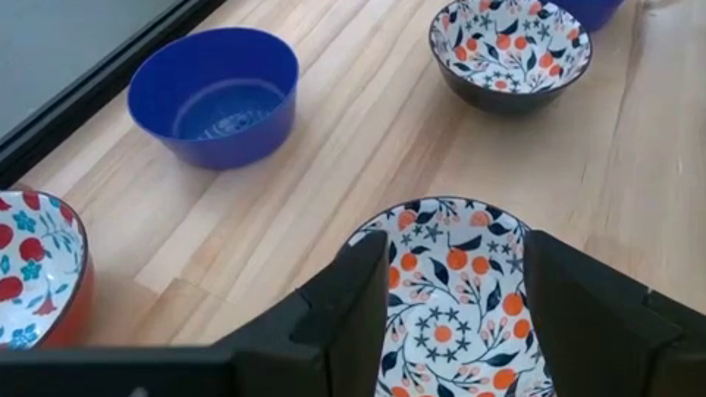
left/right distance from the fingertips to the round floral ceramic bowl at 463,381
[cm] Tell me briefly. It comes to 1.4 cm to the right.
left/right distance from the fingertips to the patterned bowl at 511,44
[cm] Tell me briefly. It comes to 6.8 cm to the right.
left/right distance from the fingertips to the blue bowl at 212,90
[cm] Tell me briefly. It comes to 17.9 cm to the left.
How far should the fingers shift up or down, in the wrist frame, to be in line with the patterned bowl at 511,44? [cm] Tell me briefly. I'd say 2.1 cm up.
Please tell me how far I should go up or down in the gripper frame to center on the round floral ceramic bowl at 463,381. [cm] Tell me briefly. I'd say 12.9 cm down.
How much does the wrist need to advance for the fingertips to be even with the round floral ceramic bowl at 463,381? [cm] Tell me briefly. 9.8 cm in the pointing direction.
